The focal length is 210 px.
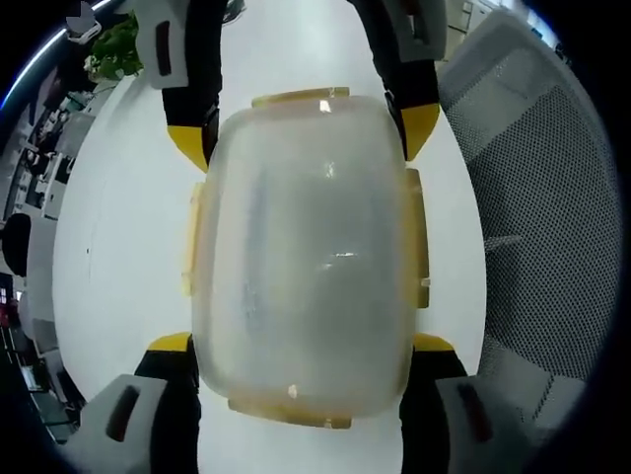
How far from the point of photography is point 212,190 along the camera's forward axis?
10.6 cm

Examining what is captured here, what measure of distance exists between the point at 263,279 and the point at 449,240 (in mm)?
145

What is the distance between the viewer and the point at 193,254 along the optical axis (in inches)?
3.82

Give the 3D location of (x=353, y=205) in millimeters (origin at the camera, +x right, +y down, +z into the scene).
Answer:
(20, -15, 93)

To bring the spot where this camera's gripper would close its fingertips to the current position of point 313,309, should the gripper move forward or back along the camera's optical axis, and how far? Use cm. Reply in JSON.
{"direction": "back", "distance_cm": 3.9}

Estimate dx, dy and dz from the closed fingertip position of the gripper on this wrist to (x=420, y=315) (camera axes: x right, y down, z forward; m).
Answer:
(0.088, 0.008, 0.012)

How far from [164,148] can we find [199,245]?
23.3cm

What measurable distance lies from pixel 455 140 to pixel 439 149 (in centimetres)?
3.0

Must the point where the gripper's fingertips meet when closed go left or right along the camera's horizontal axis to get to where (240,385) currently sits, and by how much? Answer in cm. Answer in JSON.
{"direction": "left", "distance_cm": 3.3}

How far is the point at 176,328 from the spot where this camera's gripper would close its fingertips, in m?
0.145

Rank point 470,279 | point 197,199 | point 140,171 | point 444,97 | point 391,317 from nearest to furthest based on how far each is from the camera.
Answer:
point 391,317 < point 197,199 < point 470,279 < point 444,97 < point 140,171

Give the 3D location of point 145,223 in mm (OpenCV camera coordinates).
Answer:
(-204, -19, 201)

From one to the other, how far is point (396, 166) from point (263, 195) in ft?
0.229

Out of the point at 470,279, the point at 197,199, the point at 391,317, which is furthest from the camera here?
the point at 470,279

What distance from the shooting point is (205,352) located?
0.087m

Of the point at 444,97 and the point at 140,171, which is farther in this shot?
the point at 140,171

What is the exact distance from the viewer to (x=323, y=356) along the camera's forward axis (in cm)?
8.0

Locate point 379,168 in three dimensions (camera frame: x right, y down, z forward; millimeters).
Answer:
(35, -35, 96)

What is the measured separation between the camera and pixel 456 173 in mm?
151

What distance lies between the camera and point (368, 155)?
3.87 inches

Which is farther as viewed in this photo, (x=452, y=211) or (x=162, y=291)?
(x=162, y=291)

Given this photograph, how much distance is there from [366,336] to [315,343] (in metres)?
0.022

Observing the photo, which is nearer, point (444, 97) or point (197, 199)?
point (197, 199)

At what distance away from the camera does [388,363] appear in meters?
0.075

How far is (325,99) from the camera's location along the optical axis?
4.31 inches

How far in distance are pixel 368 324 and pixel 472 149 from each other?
0.220 m

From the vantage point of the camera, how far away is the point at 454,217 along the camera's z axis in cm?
14.5
